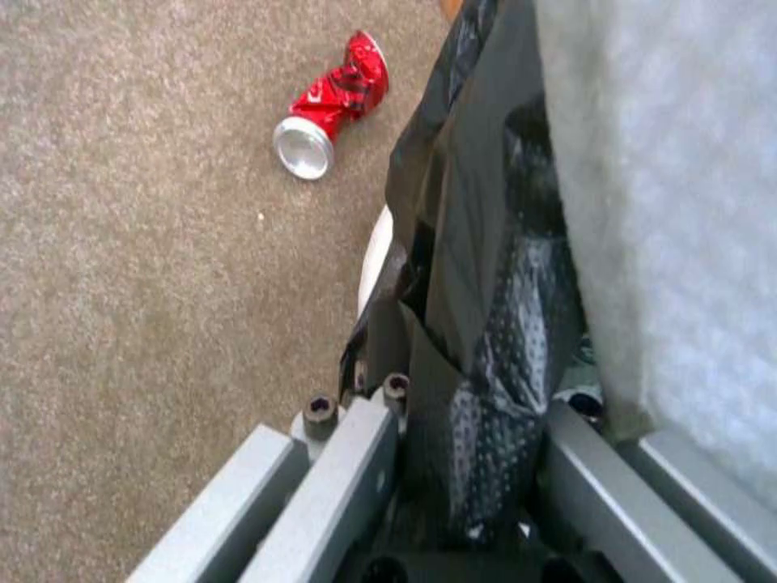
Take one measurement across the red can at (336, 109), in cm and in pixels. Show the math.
Physical size ≈ 5.0 cm
Edge pixels: (309, 88), (353, 122)
Size in the image = √((353 − 309)² + (122 − 88)²) = 56 px
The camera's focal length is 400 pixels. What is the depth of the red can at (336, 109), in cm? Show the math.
Depth = focal length × physical size / size in the image = 400 × 5.0 / 56 = 35.7 cm
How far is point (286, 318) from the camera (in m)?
0.339
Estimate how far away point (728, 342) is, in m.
0.069
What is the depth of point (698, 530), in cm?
6.8
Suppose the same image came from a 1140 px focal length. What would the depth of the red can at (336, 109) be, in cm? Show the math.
Depth = focal length × physical size / size in the image = 1140 × 5.0 / 56 = 101.8 cm
